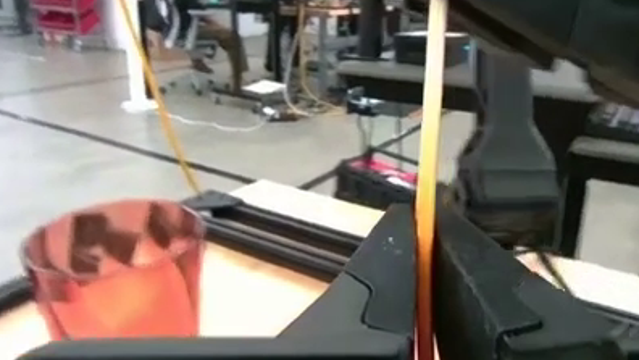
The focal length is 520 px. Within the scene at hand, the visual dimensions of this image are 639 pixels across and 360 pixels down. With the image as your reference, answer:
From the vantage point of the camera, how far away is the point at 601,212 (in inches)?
102.80

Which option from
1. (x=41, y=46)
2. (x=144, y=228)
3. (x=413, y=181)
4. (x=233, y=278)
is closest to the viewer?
(x=144, y=228)

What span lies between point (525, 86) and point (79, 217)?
349 millimetres

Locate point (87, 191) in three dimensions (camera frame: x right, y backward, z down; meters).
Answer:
(-1.248, -2.988, 0.055)

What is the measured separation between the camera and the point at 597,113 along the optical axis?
2.602 ft

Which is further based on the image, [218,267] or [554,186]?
[218,267]

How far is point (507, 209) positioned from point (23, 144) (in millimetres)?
3962

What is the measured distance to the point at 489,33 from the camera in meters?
0.104

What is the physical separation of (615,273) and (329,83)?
4498 mm

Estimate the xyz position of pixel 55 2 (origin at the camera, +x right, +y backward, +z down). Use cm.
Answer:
(-293.8, -603.4, -199.7)

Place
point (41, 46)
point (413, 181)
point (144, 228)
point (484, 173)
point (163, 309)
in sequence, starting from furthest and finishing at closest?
point (41, 46)
point (413, 181)
point (484, 173)
point (144, 228)
point (163, 309)

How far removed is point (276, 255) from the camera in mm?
576

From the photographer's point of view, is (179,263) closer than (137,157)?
Yes

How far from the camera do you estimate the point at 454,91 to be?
84.8 centimetres

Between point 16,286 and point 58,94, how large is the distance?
16.737ft

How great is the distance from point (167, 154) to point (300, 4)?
6.112 feet

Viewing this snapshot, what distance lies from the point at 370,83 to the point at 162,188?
2.299 metres

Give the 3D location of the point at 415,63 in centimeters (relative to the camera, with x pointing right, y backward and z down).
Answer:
(17.7, -93.6, -21.3)

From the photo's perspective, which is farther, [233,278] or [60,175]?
[60,175]

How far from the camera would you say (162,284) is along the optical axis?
0.295 m

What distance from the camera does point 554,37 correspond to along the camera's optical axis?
0.298 feet

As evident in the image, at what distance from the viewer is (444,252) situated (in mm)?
84

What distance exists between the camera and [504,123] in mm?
422
